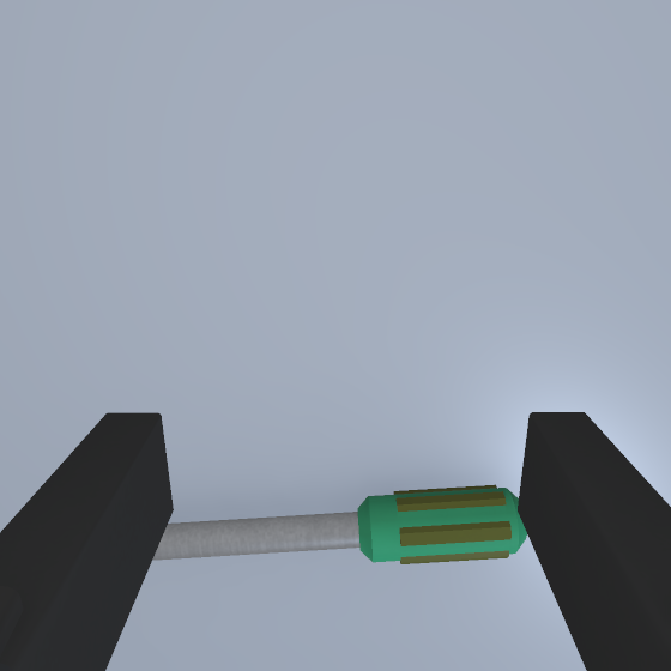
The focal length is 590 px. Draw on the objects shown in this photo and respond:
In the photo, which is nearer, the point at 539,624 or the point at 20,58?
the point at 20,58

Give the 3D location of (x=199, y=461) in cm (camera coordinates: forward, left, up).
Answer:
(15.7, 3.6, -3.3)

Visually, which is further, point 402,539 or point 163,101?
point 402,539

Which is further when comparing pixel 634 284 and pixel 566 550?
pixel 634 284

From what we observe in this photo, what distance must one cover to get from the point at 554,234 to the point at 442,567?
99mm

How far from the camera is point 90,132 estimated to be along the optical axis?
126 millimetres

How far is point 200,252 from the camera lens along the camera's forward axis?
5.35 inches

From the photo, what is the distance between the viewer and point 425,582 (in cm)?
17.3

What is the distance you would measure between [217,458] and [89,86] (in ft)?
0.303

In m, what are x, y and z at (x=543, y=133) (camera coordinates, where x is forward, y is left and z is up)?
(0.127, -0.044, 0.043)

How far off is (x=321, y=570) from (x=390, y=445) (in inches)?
1.80

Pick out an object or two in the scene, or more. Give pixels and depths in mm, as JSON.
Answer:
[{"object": "screwdriver", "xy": [370, 529], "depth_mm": 147}]

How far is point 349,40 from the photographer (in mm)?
120

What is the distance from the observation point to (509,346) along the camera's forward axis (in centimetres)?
14.6

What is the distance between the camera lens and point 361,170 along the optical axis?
0.130m

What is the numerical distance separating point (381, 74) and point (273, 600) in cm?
14.5

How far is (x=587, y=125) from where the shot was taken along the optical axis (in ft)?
0.415

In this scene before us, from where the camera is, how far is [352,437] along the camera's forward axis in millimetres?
155
